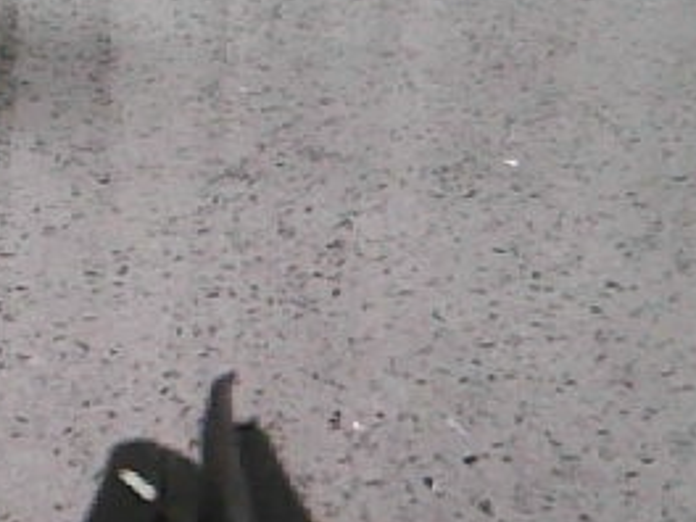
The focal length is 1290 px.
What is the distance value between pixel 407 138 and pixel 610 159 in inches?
1.90

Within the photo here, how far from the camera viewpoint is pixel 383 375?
24.5 cm

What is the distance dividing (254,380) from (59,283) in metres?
0.048

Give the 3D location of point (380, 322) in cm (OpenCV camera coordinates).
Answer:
(0.6, 1.2, 25.9)

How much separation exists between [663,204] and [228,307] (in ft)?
0.362

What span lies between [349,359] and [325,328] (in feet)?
0.033

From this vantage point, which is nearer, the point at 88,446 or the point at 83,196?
the point at 88,446

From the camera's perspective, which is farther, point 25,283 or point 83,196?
point 83,196

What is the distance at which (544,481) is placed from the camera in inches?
8.89

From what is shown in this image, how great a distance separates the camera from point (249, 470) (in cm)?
10.5

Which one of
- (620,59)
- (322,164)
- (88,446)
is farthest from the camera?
(620,59)

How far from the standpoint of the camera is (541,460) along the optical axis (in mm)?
230

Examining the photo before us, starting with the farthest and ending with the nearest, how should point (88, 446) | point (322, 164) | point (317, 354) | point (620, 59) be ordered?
point (620, 59), point (322, 164), point (317, 354), point (88, 446)

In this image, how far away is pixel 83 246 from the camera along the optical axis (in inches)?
10.69

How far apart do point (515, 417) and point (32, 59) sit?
0.584ft

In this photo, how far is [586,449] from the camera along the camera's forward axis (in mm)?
234

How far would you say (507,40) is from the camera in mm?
383

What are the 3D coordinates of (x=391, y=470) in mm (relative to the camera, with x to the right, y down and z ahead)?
(7, 35, 223)

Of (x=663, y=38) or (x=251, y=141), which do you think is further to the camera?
(x=663, y=38)

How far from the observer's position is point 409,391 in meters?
0.242

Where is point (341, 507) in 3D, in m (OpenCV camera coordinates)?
(-0.001, 0.040, 0.215)

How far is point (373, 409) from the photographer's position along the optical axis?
0.775 feet

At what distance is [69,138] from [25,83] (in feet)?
0.109
